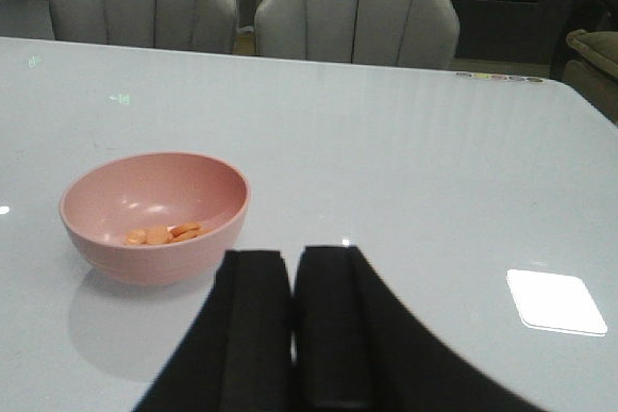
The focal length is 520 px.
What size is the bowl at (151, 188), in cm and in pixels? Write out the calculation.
Real span ~ 12.0 cm
Opposite edges: (62, 218), (244, 218)
Span in the image = 244 - 62 = 182 px
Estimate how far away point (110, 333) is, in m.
0.337
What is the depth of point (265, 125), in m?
0.651
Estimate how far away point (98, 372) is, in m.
0.310
